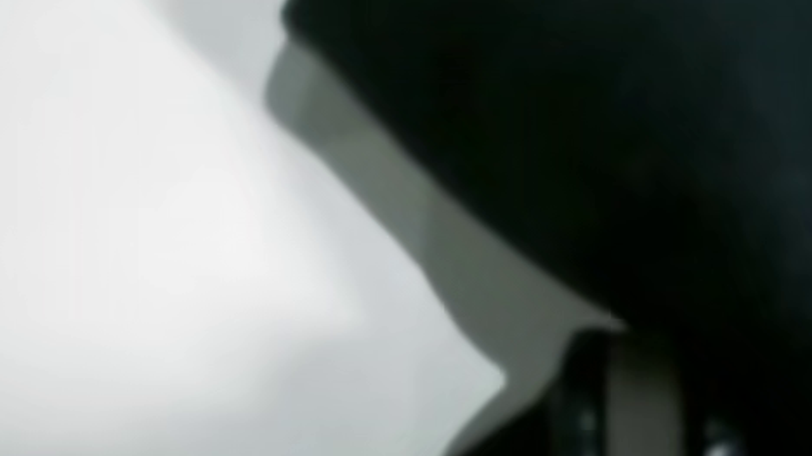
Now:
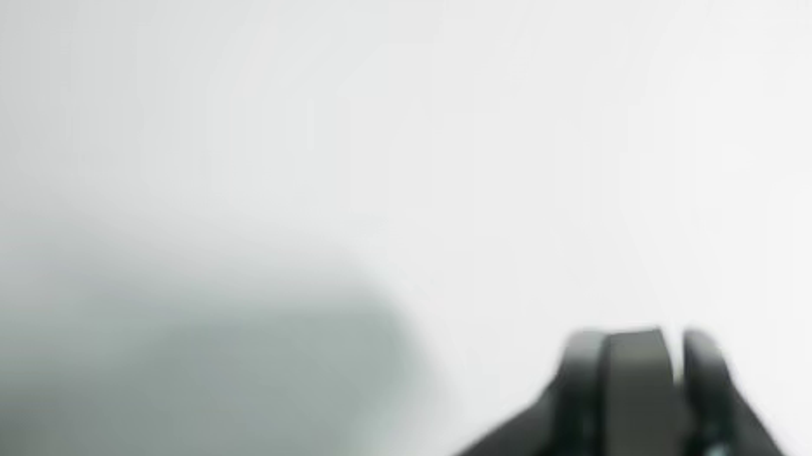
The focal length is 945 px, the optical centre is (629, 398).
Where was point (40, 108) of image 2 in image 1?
out of view
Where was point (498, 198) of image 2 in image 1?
out of view
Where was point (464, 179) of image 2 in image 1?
out of view
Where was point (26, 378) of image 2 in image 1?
out of view
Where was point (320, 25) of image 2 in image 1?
out of view
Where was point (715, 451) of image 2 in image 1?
on the gripper
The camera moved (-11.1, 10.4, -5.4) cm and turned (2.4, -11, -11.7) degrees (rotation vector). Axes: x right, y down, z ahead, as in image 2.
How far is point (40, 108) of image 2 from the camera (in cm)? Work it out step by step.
Match in image 1: out of view, so can't triangulate
Depth by eye ≈ 14.9 cm
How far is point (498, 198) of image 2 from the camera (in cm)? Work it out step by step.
Match in image 1: out of view, so can't triangulate
Depth by eye ≈ 15.4 cm
